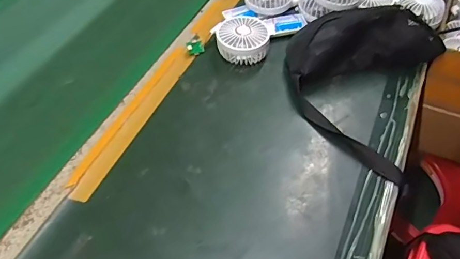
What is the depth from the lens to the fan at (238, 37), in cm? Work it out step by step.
Edges: (215, 40), (270, 40)
True span across the view ≈ 9.2 cm
Span in pixels = 270 − 215 = 55 px
Focal length ≈ 410 px
Distance = focal length × true span ÷ span in pixels = 410 × 9.2 ÷ 55 = 68.6 cm
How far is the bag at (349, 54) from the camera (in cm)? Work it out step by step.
Edges: (409, 9), (362, 163)
True span across the view ≈ 25.2 cm
Span in pixels = √((409 − 362)² + (163 − 9)²) = 161 px
Distance = focal length × true span ÷ span in pixels = 410 × 25.2 ÷ 161 = 64.2 cm
